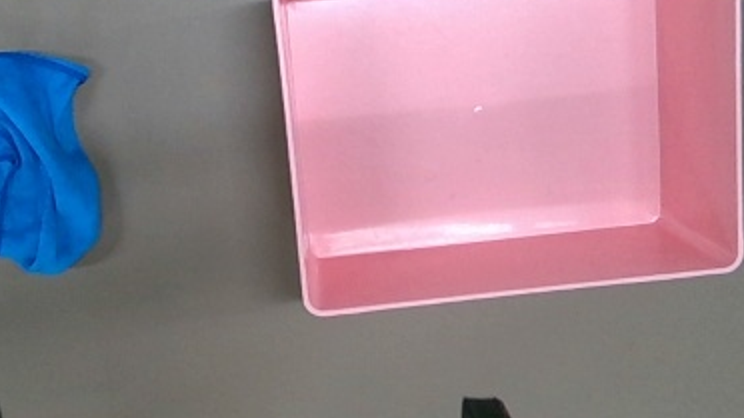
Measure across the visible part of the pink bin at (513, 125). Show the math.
Real size ≈ 33.3 cm
Edges: (289, 147), (739, 105)
Apparent size = √((739 − 289)² + (147 − 105)²) = 452 px
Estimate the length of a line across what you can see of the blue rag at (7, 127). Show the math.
Real size ≈ 17.1 cm
Edges: (1, 52), (20, 265)
Apparent size = √((20 − 1)² + (265 − 52)²) = 214 px
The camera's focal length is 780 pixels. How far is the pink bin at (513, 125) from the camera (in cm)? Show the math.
Depth = focal length × real size ÷ apparent size = 780 × 33.3 ÷ 452 = 57.5 cm
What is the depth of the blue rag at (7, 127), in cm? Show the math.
Depth = focal length × real size ÷ apparent size = 780 × 17.1 ÷ 214 = 62.3 cm
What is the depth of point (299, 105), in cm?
63.0
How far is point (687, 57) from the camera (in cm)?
58.9
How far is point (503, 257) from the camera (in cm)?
61.5
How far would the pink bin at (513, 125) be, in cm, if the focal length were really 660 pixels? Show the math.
Depth = focal length × real size ÷ apparent size = 660 × 33.3 ÷ 452 = 48.6 cm
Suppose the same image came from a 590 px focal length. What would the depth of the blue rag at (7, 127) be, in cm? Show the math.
Depth = focal length × real size ÷ apparent size = 590 × 17.1 ÷ 214 = 47.1 cm
